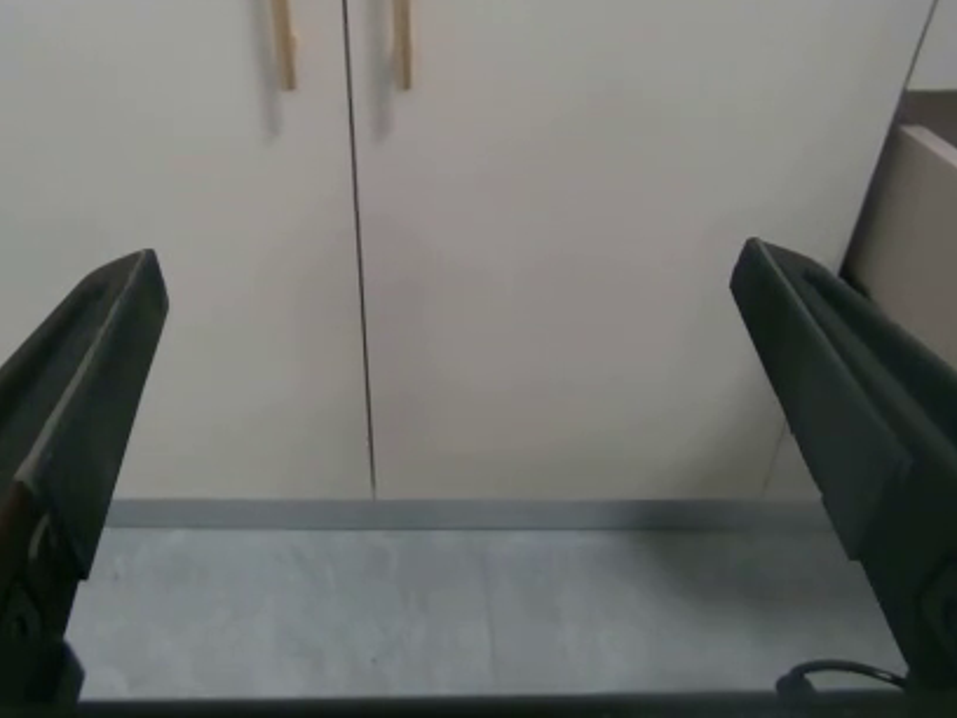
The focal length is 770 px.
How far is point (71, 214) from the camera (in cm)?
61.1
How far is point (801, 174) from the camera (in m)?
0.580
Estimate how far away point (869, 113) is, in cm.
55.1
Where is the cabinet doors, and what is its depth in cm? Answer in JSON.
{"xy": [587, 179], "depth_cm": 58.5}
